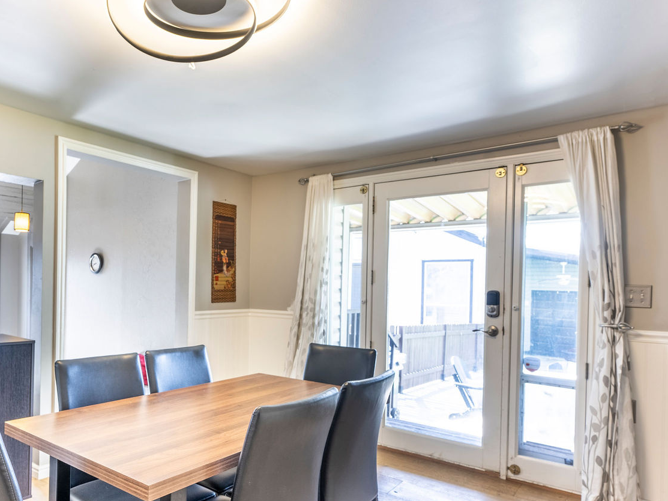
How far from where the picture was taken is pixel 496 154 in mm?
3676

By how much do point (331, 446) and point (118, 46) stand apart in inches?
73.7

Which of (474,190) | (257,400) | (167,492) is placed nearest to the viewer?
(167,492)

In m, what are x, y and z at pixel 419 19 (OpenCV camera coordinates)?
(0.29, -0.88, 2.06)

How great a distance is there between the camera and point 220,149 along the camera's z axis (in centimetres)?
375

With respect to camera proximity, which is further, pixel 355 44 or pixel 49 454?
pixel 355 44

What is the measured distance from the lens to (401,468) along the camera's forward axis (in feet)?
11.5

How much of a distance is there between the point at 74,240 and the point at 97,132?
2.34 meters

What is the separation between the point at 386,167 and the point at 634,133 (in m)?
1.50

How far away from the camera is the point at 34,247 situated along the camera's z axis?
2.75 metres

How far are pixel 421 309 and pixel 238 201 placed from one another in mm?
1929

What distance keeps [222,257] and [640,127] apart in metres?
3.00

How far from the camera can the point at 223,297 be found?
4.30 metres

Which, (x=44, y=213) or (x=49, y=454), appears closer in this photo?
(x=49, y=454)

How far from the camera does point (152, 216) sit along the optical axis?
4.26 meters

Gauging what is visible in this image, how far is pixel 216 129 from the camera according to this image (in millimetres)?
3249

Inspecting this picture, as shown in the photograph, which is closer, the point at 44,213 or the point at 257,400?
the point at 257,400

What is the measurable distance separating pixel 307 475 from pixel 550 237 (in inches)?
101

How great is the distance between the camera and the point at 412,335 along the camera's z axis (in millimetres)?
3862

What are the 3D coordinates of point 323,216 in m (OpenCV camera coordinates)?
(-0.14, -0.27, 4.17)

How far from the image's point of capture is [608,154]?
3232mm

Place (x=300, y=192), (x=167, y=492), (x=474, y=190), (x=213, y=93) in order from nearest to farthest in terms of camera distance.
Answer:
(x=167, y=492) → (x=213, y=93) → (x=474, y=190) → (x=300, y=192)

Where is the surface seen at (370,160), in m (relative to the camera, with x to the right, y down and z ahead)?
(0.23, -0.72, 4.17)
